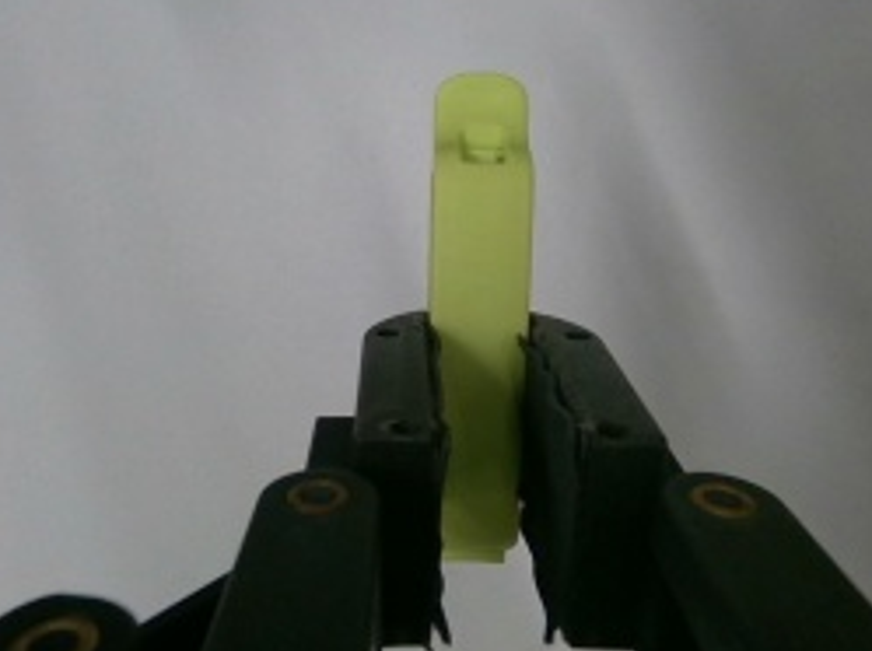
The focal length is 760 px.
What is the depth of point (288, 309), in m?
0.174
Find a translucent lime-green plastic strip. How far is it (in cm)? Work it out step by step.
Position in the image: (485, 162)
Edges: (471, 557), (486, 74)
Size in the image = sqrt((486 - 471)^2 + (557 - 74)^2) = 483 px
True size: about 5.7 cm
Distance = focal length * true size / size in the image = 760 * 5.7 / 483 = 9.0 cm
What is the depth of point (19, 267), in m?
0.192
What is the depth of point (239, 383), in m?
0.176
